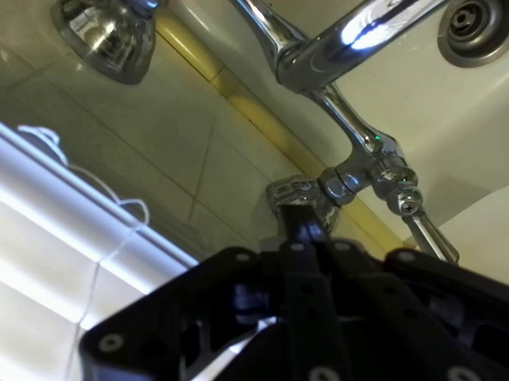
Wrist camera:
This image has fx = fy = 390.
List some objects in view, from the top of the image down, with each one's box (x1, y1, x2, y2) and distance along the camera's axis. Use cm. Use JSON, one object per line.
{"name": "chrome faucet", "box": [230, 0, 459, 263], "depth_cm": 23.0}
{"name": "chrome faucet", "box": [51, 0, 169, 85], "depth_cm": 24.7}

